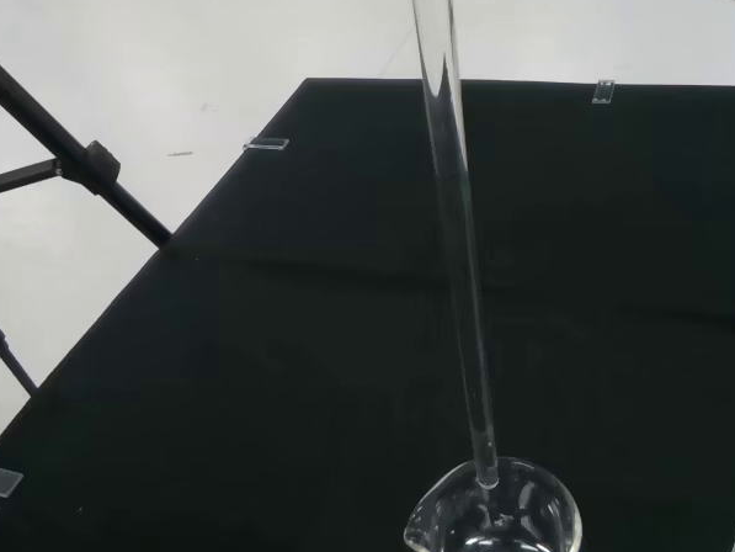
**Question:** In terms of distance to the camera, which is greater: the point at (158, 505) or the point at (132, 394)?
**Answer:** point at (132, 394)

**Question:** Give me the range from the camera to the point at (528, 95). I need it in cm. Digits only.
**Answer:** 78.8

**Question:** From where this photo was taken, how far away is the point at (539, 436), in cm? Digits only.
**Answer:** 46.2

